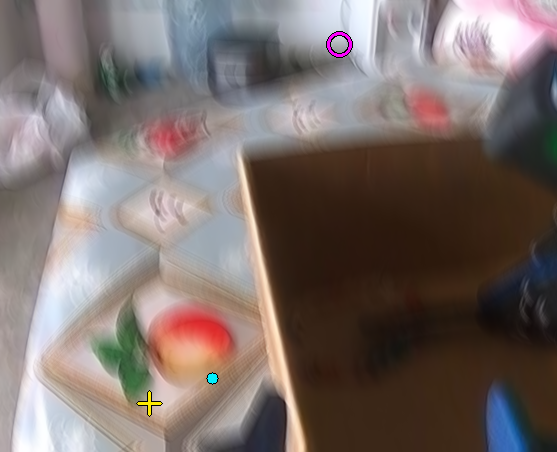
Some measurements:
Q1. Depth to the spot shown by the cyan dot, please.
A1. It's roughly 0.9 ft from the lens.

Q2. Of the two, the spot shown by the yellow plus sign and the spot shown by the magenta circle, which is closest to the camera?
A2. Pretty sure it's the spot shown by the yellow plus sign.

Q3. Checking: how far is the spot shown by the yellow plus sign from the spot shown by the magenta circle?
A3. Close to 7.1 ft.

